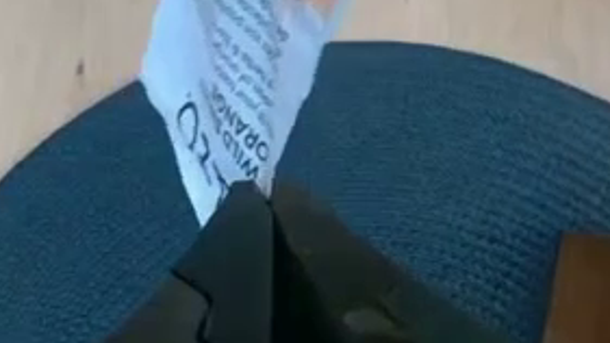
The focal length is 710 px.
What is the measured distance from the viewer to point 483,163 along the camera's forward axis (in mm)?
286

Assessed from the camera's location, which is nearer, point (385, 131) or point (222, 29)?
point (222, 29)

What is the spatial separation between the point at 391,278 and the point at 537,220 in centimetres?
22.2

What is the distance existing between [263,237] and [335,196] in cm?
18.9

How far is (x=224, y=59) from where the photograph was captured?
0.12 metres

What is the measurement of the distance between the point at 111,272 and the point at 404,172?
0.392 feet

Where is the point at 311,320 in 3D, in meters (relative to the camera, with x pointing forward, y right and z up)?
(0.073, 0.000, -0.015)

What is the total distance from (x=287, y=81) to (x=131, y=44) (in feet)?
0.58

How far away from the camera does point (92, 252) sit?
26.6cm

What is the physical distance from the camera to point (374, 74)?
283 millimetres

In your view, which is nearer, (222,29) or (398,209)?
(222,29)

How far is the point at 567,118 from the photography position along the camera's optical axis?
0.956ft

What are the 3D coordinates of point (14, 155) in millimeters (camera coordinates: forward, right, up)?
(266, -116, 6)

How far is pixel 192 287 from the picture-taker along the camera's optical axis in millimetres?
75

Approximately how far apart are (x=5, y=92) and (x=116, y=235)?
0.241 ft

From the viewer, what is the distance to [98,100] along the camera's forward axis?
0.883ft

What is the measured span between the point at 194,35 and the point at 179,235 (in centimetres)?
15.6

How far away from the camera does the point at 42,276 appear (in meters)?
0.26

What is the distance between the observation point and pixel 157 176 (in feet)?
0.89

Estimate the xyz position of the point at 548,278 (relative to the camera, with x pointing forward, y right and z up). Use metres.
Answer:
(0.288, 0.090, -0.040)
